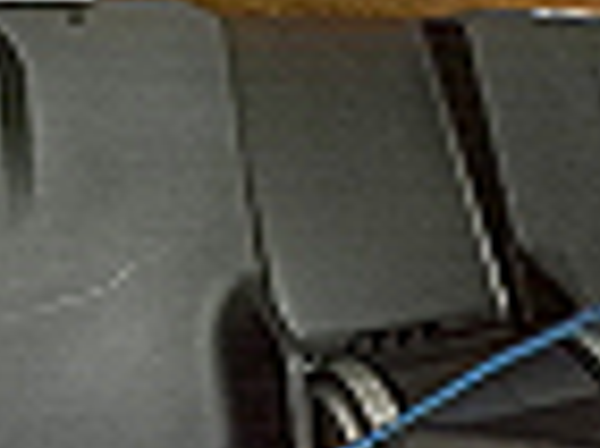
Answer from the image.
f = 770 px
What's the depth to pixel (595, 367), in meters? 0.424
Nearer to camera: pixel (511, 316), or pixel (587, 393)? pixel (587, 393)
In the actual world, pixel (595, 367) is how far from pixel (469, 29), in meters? 0.274
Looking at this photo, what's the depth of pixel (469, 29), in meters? 0.572
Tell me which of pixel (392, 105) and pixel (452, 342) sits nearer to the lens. pixel (452, 342)
